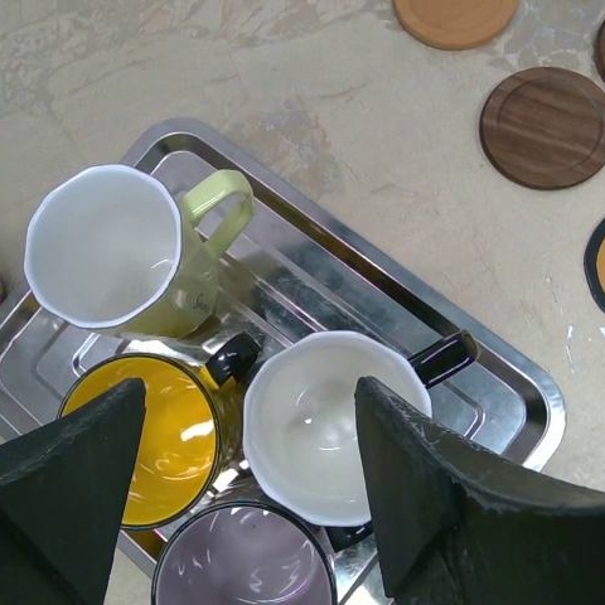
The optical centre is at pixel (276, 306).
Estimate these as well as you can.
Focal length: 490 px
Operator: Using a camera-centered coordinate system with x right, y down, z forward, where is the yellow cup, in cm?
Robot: [-5.6, 7.7, 32.5]
